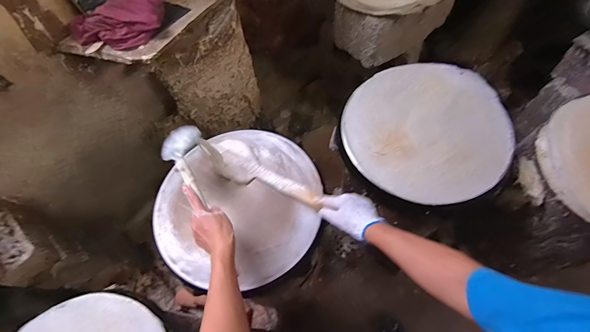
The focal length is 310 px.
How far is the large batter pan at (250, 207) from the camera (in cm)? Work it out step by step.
Edge pixels: (152, 218), (321, 219)
Physical span ≈ 39.6 cm
Apparent span = √((321 − 152)² + (219 − 218)²) = 169 px
Depth = focal length × physical span ÷ apparent span = 310 × 39.6 ÷ 169 = 72.6 cm
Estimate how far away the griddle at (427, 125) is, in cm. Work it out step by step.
Edge pixels: (340, 134), (514, 134)
Physical span ≈ 42.7 cm
Apparent span = 514 − 340 = 174 px
Depth = focal length × physical span ÷ apparent span = 310 × 42.7 ÷ 174 = 76.1 cm
